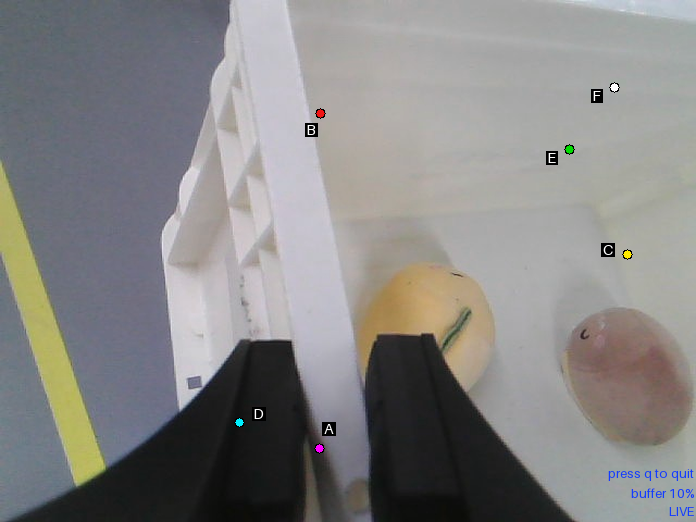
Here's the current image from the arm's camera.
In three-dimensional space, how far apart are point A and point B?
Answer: Around 160 millimeters
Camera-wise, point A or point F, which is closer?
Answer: Point A
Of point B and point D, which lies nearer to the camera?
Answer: Point D
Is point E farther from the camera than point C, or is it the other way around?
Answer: Point C
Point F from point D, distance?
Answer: Around 253 millimeters
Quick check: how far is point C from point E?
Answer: Around 166 millimeters
